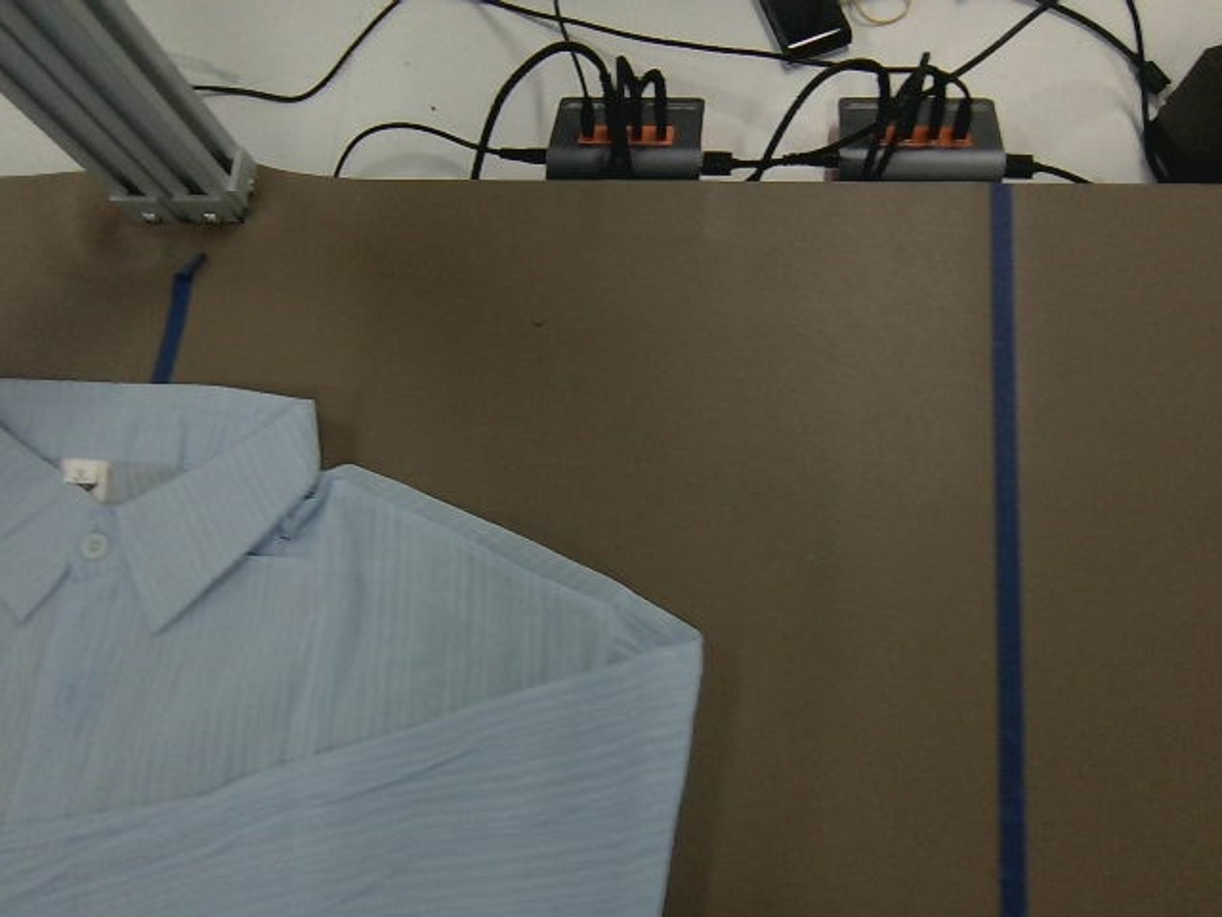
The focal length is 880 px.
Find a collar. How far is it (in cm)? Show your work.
Location: (243, 447)
Edges: (153, 629), (160, 386)
Size in the image = √((160 - 153)² + (629 - 386)²) = 243 px
True size ≈ 11.8 cm
Depth = focal length × true size / size in the image = 880 × 11.8 / 243 = 42.7 cm
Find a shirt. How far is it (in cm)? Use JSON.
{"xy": [298, 688], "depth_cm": 38.6}
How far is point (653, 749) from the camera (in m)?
0.352
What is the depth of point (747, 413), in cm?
40.3
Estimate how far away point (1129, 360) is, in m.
0.392
